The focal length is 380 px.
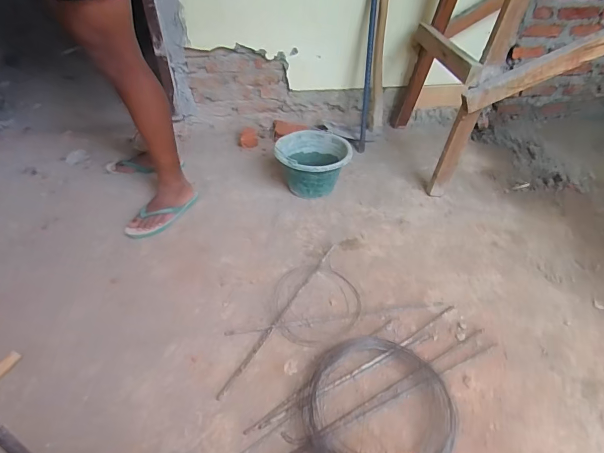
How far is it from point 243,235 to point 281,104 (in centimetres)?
73.6

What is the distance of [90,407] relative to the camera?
781 millimetres

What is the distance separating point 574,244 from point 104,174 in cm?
158.8

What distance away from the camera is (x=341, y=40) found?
148.3cm

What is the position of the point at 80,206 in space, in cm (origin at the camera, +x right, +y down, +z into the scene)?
(-76.0, -6.9, 131.9)

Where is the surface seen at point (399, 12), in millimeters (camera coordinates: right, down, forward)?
(362, -791, 1386)

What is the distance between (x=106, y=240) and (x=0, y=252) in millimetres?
281

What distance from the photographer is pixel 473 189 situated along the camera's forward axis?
136.0 cm

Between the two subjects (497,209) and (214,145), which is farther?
(214,145)

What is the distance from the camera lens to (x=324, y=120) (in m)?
1.70

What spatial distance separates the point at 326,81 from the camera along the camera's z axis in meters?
1.59

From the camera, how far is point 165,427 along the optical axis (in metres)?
0.74

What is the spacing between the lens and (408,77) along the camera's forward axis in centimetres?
156.5

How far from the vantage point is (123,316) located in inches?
38.23

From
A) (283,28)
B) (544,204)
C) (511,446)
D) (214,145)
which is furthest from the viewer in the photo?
(214,145)

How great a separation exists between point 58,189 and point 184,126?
53.2 cm

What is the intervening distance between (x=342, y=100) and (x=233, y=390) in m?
1.28

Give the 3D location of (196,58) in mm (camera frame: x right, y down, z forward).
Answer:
(-410, -655, 1481)

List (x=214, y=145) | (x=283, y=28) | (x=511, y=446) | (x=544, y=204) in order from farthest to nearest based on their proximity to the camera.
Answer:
(x=214, y=145) → (x=283, y=28) → (x=544, y=204) → (x=511, y=446)

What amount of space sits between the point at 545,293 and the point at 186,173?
122.1cm

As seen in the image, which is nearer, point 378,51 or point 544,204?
point 544,204

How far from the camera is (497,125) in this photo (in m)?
1.65
